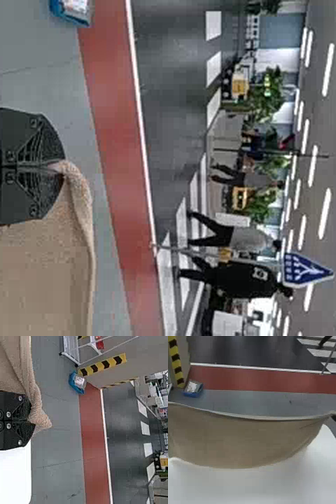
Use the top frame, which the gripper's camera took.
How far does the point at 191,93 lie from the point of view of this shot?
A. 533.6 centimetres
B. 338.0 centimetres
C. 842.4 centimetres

A

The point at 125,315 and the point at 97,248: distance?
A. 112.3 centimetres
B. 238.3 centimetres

A

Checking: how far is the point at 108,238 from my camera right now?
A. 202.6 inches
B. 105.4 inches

B

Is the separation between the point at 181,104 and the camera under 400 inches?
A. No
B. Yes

B

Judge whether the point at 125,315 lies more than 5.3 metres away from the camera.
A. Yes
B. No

B

